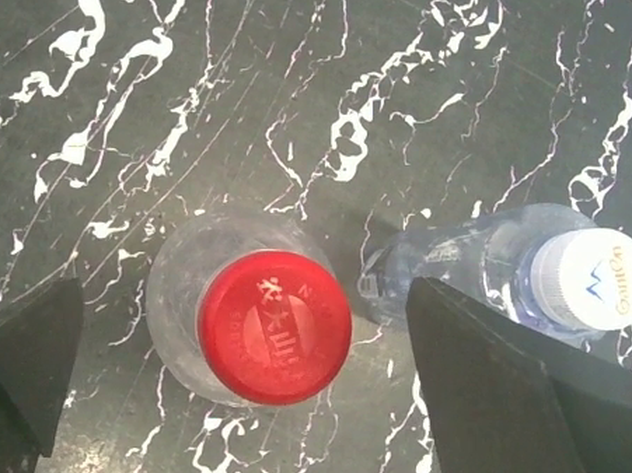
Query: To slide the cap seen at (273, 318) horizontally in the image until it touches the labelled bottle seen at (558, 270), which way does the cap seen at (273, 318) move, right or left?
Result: Right.
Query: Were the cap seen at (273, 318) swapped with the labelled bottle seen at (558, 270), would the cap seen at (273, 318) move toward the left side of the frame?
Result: No.
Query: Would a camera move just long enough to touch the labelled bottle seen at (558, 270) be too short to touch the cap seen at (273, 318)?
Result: No.
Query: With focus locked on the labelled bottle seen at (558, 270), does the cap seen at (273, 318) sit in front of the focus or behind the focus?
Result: In front of the focus.
